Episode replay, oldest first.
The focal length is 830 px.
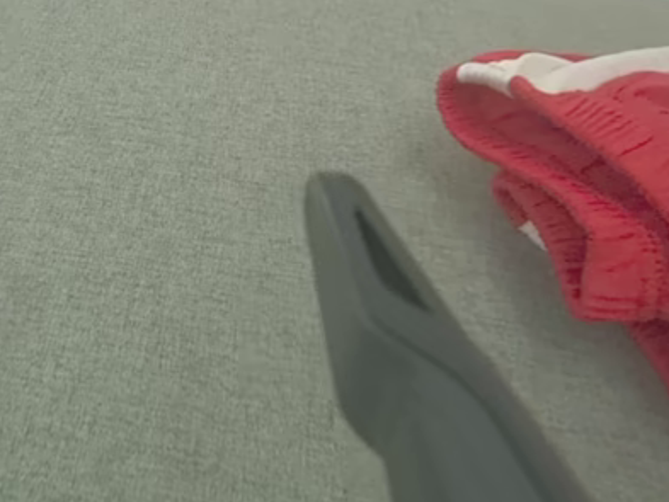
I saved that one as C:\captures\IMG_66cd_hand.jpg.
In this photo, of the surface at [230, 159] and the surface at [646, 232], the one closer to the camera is the surface at [646, 232].
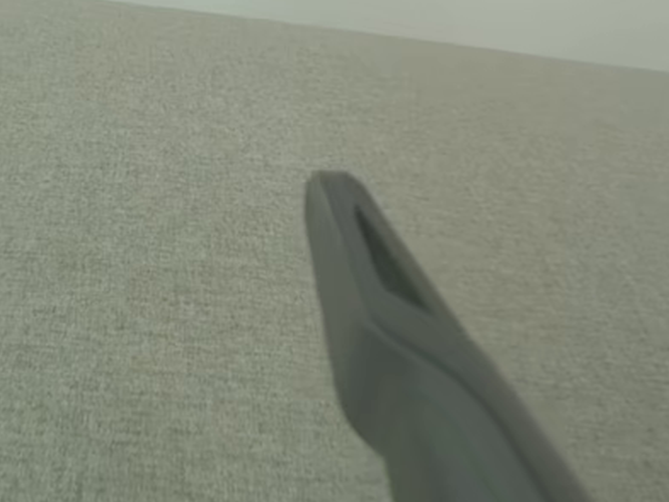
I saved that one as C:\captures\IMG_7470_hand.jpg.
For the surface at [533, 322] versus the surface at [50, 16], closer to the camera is the surface at [533, 322].
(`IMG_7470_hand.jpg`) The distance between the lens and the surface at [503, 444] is 2.9 in.
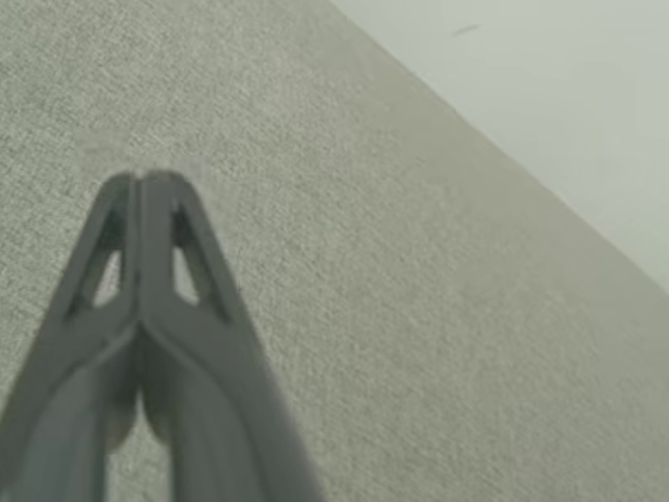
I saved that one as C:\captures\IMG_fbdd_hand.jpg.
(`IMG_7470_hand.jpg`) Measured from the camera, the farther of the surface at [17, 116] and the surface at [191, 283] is the surface at [17, 116].
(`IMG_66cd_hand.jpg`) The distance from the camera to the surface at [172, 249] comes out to 9.6 in.
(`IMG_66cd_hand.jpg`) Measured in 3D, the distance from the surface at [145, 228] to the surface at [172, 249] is 0.4 in.
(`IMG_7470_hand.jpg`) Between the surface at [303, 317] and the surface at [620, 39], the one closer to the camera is the surface at [303, 317].
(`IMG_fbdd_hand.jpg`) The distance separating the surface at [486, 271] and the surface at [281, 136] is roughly 4.6 in.
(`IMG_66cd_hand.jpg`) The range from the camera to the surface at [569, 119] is 9.4 in.
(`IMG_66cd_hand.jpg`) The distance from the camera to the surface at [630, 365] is 9.9 in.
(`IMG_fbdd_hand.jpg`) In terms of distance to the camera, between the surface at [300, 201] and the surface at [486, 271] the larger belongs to the surface at [486, 271].
